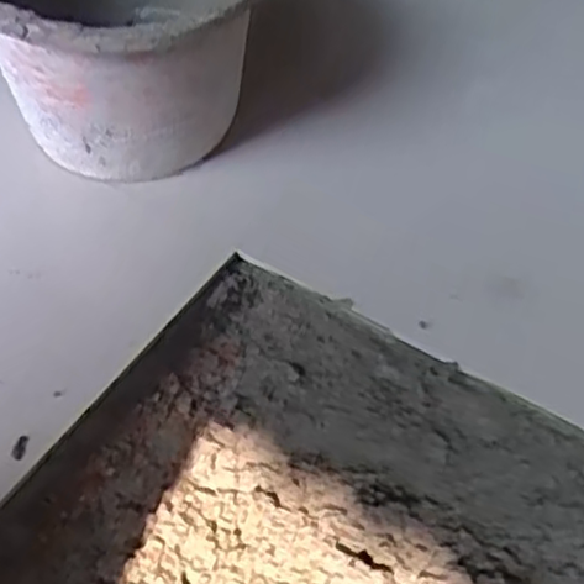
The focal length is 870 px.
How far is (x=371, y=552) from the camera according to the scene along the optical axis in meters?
0.56

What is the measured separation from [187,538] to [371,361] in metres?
0.19

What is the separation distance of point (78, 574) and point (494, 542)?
0.27m

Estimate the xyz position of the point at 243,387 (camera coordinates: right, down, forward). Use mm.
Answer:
(-36, 72, 661)

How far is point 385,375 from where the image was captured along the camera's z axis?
65.4 cm

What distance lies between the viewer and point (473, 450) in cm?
62.4

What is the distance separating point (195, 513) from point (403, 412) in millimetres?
165

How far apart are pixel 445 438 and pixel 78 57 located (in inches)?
14.79

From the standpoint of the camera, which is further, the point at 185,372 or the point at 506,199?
the point at 506,199

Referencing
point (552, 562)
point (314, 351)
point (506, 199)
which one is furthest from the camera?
point (506, 199)

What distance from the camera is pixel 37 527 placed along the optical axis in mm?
591

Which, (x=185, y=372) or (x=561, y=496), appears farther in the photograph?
(x=185, y=372)

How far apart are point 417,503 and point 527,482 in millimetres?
80

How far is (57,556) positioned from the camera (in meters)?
0.58

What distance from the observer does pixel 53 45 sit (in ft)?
1.94

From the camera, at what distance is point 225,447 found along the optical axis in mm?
626

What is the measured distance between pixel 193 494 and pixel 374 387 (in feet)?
0.50

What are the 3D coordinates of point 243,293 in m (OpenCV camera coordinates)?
(-0.039, 0.001, 0.711)

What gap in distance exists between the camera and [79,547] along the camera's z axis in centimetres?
58.2

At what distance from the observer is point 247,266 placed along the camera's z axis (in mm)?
722

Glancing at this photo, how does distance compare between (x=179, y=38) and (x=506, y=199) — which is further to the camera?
(x=506, y=199)

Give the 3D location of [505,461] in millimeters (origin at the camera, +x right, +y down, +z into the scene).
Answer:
(152, 120, 619)

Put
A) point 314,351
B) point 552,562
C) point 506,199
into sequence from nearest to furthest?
point 552,562
point 314,351
point 506,199
